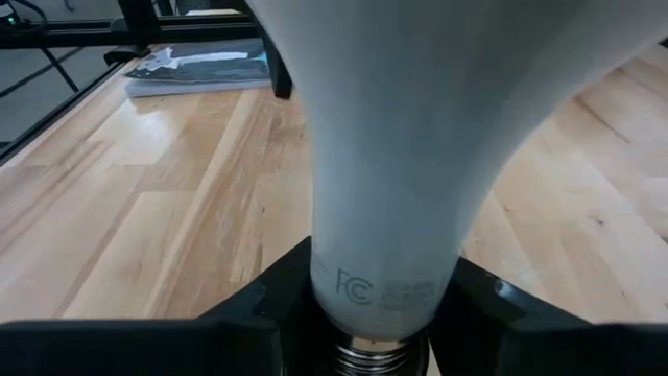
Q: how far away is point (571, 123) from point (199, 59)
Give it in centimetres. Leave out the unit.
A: 42.6
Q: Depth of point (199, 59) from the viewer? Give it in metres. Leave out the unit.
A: 0.434
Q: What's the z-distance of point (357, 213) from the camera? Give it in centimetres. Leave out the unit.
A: 6.0
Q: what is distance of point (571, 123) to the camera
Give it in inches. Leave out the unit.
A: 12.1
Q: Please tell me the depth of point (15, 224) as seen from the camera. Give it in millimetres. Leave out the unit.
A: 238
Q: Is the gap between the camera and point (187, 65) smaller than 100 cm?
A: Yep
